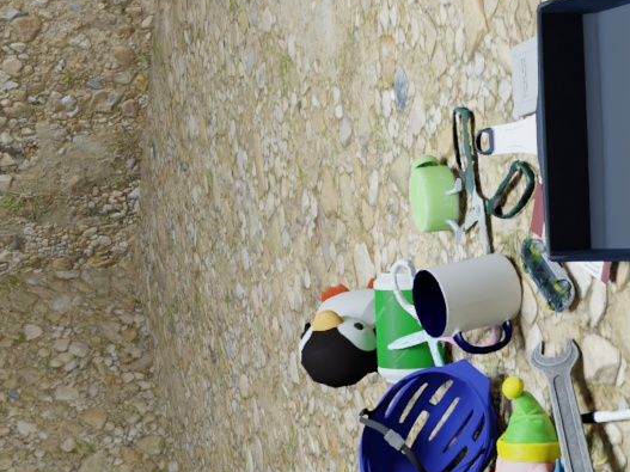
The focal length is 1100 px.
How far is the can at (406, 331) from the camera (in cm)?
141.1
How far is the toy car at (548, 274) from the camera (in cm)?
113.5
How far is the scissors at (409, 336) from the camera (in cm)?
131.8
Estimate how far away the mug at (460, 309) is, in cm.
122.2
